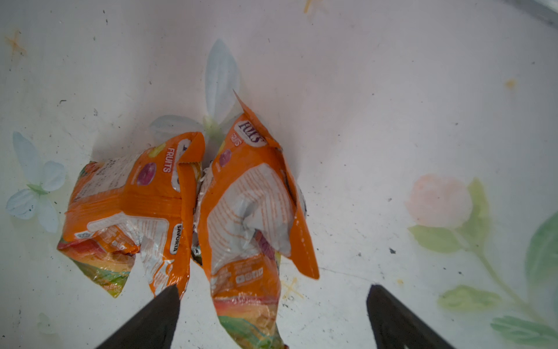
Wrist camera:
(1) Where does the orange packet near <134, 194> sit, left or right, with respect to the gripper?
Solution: Left
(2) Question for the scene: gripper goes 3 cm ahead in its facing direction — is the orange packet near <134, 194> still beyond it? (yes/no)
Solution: Yes
